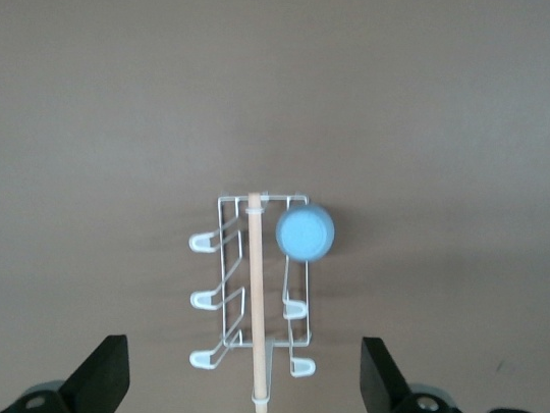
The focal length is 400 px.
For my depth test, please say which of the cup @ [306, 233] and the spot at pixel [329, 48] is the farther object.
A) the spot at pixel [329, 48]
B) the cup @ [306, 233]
A
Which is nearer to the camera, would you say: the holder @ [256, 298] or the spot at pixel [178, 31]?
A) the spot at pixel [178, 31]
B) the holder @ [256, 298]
B
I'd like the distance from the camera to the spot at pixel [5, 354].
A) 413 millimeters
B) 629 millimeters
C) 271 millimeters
B
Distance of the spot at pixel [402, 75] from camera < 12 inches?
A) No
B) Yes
A
